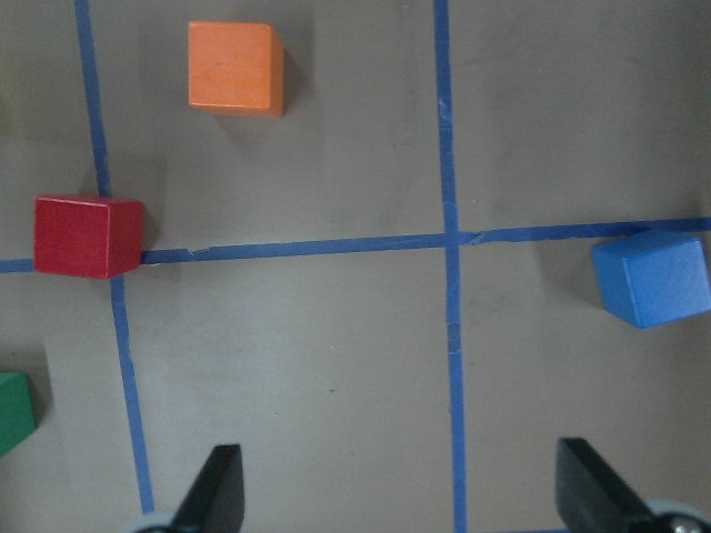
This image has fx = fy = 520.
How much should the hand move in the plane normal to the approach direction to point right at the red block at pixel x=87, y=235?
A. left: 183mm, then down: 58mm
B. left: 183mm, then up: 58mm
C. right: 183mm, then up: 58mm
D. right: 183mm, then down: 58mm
B.
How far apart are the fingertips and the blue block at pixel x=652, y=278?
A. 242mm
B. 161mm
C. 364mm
A.
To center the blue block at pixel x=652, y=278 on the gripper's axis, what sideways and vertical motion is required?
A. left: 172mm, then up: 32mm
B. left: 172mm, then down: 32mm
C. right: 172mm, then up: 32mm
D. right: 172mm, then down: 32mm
C.
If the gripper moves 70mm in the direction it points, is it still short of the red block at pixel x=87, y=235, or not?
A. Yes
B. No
A.
